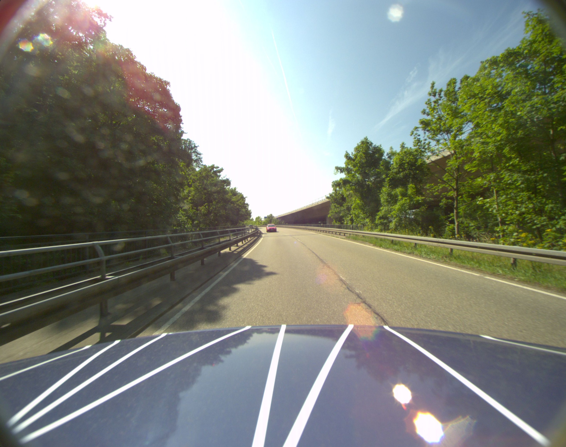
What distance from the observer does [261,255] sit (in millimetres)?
10551

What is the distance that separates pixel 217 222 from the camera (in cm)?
3055

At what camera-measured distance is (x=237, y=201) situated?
3531 centimetres

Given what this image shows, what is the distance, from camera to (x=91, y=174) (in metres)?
11.2

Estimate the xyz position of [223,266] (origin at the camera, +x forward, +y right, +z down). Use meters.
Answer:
(7.63, -2.31, 1.57)

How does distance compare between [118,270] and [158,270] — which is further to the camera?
[118,270]

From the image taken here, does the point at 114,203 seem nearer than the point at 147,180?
Yes

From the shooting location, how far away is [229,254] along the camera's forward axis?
10562 millimetres

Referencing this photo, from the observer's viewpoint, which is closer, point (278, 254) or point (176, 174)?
point (278, 254)

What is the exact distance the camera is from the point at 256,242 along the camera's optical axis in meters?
17.5

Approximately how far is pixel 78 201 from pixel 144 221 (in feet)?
19.0

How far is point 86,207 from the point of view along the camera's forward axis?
32.9 ft

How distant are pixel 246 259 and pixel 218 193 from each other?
2188 centimetres

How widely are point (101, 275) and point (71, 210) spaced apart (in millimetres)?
6452

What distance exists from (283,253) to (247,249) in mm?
2794

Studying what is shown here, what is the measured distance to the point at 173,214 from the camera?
19423mm

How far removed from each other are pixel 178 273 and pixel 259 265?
3578mm

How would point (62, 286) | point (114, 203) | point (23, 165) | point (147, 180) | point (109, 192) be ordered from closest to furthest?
point (62, 286) < point (23, 165) < point (114, 203) < point (109, 192) < point (147, 180)

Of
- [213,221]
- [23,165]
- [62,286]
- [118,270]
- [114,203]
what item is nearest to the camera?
[62,286]

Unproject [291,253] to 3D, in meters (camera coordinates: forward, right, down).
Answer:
(10.88, 0.39, 1.52)

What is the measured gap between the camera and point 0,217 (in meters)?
6.70

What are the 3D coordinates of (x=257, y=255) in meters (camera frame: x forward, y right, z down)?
(10.44, -1.39, 1.58)

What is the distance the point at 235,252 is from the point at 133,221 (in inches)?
334
